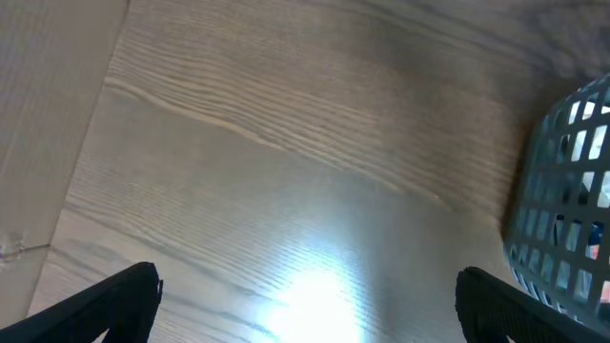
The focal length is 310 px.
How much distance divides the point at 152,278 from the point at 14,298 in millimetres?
525

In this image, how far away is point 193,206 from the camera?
0.43 meters

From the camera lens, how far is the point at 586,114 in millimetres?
255

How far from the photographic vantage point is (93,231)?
44.8 centimetres

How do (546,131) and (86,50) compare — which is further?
(86,50)

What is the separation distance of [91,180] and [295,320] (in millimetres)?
356

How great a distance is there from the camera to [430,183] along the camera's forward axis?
0.39 metres

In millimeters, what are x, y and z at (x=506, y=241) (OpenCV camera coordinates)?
(236, 82, 363)

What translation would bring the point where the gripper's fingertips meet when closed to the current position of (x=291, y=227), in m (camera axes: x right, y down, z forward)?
(-0.020, 0.039, 0.314)

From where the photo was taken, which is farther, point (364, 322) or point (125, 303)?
point (364, 322)

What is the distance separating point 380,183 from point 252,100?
0.20 meters

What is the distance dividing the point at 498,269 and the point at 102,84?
1.947ft

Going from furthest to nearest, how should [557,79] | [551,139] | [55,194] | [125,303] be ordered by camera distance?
1. [55,194]
2. [557,79]
3. [551,139]
4. [125,303]

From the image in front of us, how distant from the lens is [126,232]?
0.44 metres

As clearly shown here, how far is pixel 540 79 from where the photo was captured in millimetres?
372

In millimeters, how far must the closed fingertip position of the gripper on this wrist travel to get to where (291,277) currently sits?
331

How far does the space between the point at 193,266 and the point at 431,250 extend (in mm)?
316

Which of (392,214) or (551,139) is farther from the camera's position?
(392,214)

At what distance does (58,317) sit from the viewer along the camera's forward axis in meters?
0.06

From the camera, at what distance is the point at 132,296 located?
8.3 centimetres

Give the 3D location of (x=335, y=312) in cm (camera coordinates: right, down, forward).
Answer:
(3.7, 18.2, 39.9)

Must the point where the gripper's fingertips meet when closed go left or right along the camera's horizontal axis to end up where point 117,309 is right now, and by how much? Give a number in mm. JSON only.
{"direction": "left", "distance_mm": 46}

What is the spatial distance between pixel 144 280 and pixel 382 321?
1.215 feet

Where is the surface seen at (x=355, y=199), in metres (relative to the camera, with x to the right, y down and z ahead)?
(0.062, 0.035, 0.399)

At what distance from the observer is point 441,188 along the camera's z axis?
1.262 feet

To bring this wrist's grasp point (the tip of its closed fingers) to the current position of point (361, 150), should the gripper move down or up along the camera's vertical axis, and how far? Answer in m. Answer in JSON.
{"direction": "up", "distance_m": 0.062}

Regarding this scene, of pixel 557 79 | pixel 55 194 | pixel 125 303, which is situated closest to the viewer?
pixel 125 303
